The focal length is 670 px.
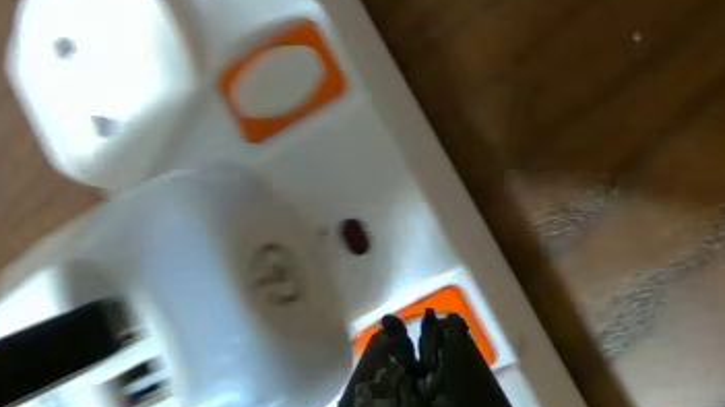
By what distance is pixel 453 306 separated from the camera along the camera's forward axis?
12.0 cm

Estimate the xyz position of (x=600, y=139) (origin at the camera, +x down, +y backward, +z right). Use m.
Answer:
(-0.012, -0.119, 0.043)

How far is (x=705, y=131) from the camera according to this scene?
0.11 metres

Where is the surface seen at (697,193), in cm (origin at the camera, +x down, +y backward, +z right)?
(-0.2, -11.4, 5.8)

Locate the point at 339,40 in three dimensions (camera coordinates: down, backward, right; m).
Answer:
(-0.030, -0.120, -0.004)

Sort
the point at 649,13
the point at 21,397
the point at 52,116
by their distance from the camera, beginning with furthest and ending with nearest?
the point at 52,116 → the point at 649,13 → the point at 21,397

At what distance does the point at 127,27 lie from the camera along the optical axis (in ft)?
0.42

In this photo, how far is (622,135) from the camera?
117mm

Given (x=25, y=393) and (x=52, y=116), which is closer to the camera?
(x=25, y=393)

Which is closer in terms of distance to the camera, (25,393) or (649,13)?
(25,393)

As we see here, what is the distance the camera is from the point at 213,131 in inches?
5.00

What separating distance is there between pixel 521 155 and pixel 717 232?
3.7 cm

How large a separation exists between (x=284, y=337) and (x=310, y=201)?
0.03m

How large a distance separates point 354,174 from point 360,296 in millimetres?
22

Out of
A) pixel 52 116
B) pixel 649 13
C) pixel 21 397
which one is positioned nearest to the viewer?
pixel 21 397

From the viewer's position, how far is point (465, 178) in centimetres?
13.4

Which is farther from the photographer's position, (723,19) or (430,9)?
(430,9)

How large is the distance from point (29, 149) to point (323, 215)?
0.12 m

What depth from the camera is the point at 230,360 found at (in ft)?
0.32

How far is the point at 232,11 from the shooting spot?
12.2cm

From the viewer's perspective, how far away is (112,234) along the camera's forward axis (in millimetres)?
102

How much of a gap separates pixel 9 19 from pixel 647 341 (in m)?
0.19

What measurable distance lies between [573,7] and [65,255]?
0.10 m
